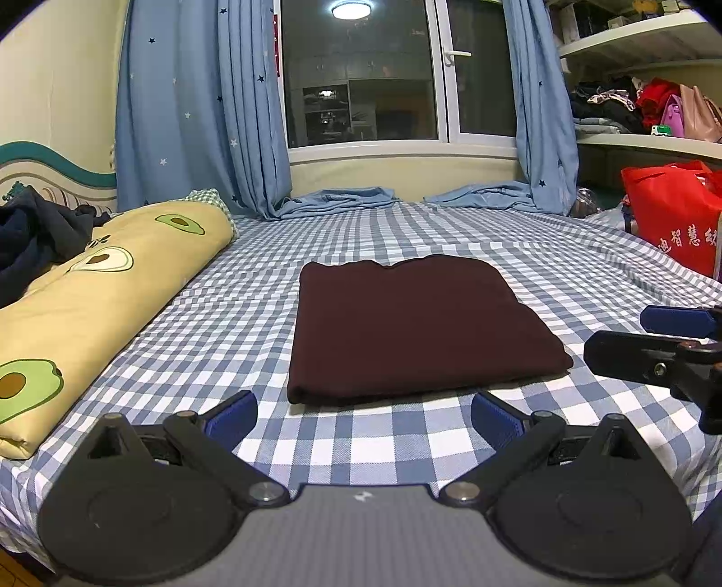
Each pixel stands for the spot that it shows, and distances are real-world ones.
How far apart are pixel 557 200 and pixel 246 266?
1.265m

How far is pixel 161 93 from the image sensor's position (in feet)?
3.759

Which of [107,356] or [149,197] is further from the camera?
[149,197]

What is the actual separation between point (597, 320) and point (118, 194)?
1.916 m

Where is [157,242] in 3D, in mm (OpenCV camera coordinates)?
(-440, -150, 595)

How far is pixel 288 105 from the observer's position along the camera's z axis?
4.748 feet

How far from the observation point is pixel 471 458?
0.233 meters

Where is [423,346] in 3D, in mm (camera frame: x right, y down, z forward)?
(57, 32, 332)

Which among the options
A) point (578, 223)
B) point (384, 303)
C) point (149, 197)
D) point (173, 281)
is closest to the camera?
point (384, 303)

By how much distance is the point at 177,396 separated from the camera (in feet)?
1.049

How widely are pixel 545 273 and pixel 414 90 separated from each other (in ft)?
4.529

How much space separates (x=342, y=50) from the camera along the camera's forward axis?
1342 mm

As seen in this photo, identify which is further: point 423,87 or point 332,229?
point 423,87

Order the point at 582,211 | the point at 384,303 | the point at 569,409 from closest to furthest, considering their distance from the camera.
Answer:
the point at 569,409, the point at 384,303, the point at 582,211

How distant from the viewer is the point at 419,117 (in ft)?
4.950

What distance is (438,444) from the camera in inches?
9.85

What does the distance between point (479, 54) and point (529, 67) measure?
13.60 inches

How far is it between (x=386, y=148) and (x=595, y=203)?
1008mm

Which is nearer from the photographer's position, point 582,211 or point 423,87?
point 582,211

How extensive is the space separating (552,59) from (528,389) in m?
1.626

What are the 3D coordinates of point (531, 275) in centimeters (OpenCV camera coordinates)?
(31.7, -7.4, 59.0)

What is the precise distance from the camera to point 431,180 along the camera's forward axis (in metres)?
1.536

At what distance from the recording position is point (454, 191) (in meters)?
1.471
